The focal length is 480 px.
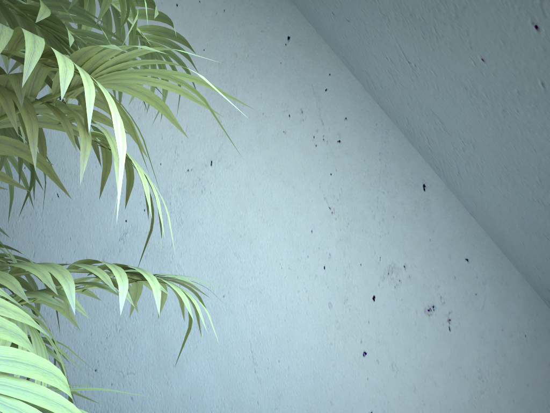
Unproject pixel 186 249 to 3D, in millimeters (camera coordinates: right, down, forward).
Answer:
(-262, 127, 1413)

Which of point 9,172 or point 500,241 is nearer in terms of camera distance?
point 9,172

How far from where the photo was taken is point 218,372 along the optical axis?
1395 mm

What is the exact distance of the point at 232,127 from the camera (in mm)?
1445

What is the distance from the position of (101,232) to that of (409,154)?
0.96 metres

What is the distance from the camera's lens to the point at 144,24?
1452 millimetres

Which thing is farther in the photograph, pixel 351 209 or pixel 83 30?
pixel 351 209

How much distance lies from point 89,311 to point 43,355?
102 centimetres

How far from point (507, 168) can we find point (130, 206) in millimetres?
1022

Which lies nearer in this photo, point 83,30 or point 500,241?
point 83,30

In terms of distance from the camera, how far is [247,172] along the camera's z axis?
4.71 feet

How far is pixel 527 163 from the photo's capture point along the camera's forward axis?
1.03 meters

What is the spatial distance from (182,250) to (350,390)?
25.5 inches

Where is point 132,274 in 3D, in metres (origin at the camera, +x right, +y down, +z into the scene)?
(-0.14, 0.07, 0.47)

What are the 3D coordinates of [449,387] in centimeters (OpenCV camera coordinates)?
(52, 54, 142)

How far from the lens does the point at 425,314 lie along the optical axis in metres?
1.44

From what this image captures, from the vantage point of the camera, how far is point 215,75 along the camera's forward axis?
145 cm

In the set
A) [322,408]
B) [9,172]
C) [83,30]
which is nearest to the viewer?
[83,30]

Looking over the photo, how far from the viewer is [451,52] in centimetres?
98

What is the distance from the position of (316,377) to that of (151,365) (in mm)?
484

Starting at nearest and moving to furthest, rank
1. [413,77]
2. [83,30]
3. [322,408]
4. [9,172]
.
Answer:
[83,30]
[9,172]
[413,77]
[322,408]

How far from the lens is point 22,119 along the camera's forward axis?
40 cm

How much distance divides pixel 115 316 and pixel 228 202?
47 centimetres
